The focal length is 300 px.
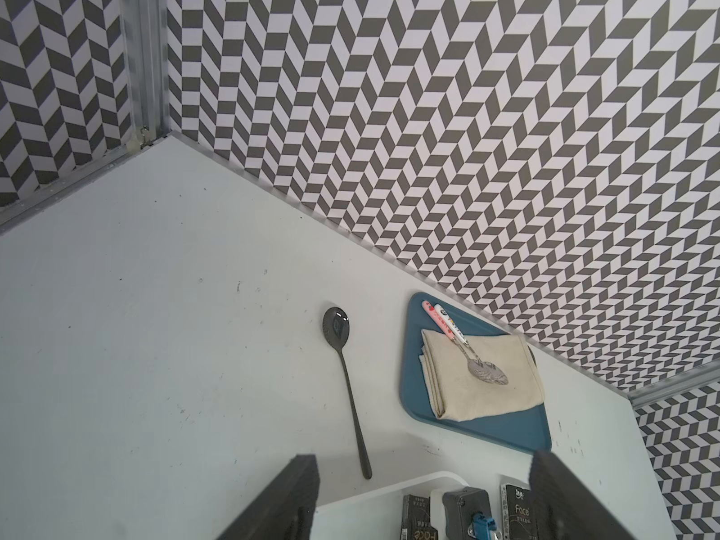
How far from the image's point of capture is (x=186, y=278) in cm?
41.0

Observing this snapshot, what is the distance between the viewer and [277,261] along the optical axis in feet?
1.57

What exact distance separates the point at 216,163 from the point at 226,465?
16.38 inches

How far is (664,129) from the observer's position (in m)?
0.36

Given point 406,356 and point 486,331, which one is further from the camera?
point 486,331

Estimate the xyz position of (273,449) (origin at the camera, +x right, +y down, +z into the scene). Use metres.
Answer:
(-0.092, 0.184, 0.338)

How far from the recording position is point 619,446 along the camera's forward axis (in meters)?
0.58

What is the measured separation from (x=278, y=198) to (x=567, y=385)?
71.3 cm

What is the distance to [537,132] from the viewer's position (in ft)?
1.33

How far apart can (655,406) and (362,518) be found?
0.84 metres

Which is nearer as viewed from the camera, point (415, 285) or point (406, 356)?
point (406, 356)

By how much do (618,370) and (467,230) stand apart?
22.47 inches

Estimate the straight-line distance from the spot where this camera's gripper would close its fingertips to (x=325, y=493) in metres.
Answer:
0.30

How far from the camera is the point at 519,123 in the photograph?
0.41 m

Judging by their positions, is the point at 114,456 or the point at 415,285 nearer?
the point at 114,456

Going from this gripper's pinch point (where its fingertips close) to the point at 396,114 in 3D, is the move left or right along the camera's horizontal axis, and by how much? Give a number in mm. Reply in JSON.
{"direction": "right", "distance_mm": 41}

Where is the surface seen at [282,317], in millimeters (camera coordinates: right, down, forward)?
(-102, 63, 430)

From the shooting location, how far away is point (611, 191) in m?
0.43

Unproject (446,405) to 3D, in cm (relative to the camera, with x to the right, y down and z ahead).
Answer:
(12.9, 18.8, 42.7)

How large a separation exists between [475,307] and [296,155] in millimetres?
450

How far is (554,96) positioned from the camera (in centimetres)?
37.6

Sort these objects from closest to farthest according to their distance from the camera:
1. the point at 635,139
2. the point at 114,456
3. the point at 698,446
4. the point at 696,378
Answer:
the point at 114,456, the point at 635,139, the point at 698,446, the point at 696,378

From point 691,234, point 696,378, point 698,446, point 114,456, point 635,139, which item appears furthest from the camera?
point 696,378

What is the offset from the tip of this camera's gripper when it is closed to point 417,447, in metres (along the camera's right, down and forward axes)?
(0.067, 0.177, 0.311)

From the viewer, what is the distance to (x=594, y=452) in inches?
21.15

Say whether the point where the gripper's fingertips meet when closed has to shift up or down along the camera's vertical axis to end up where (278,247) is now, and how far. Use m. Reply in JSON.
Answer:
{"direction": "up", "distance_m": 0.085}

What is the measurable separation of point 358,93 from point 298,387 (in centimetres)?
37.7
